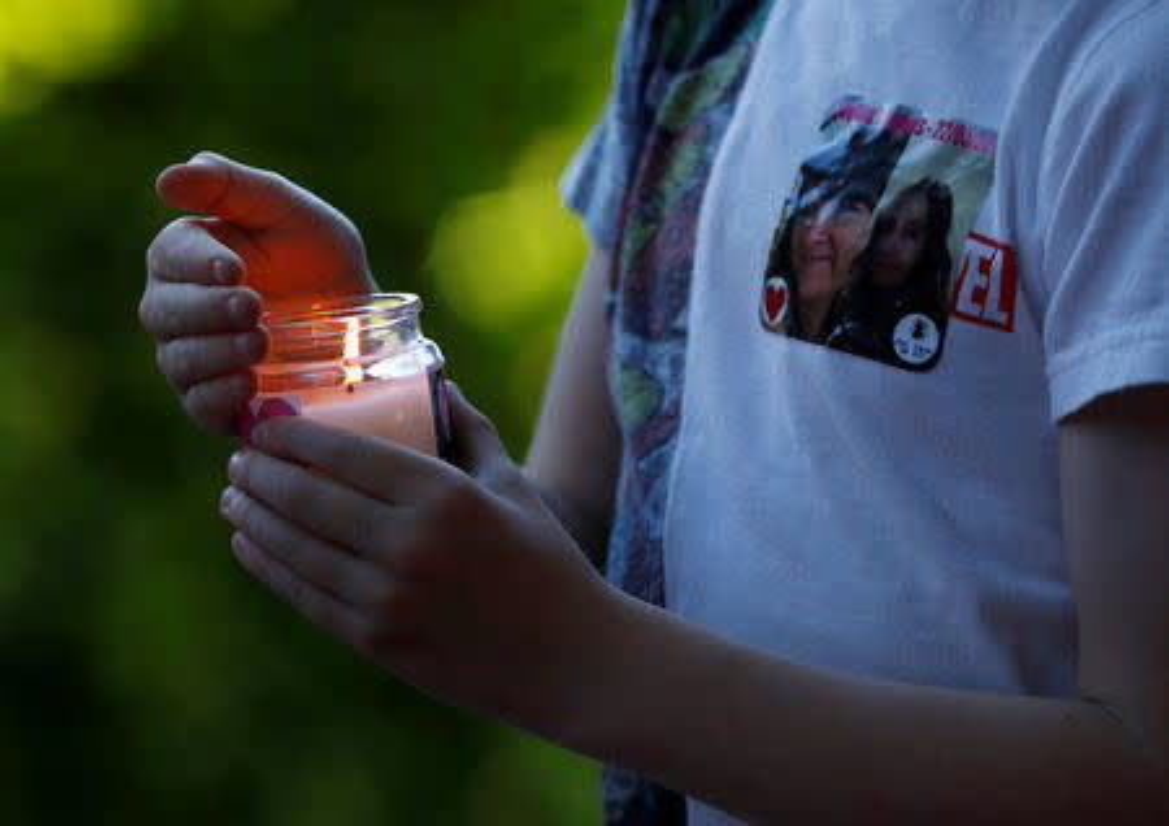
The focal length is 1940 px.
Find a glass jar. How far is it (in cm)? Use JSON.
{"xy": [354, 372], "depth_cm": 66.5}
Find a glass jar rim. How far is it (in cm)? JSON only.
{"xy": [349, 310], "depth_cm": 70.6}
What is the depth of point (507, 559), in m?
0.615
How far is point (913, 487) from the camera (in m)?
0.680
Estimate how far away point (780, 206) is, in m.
0.732
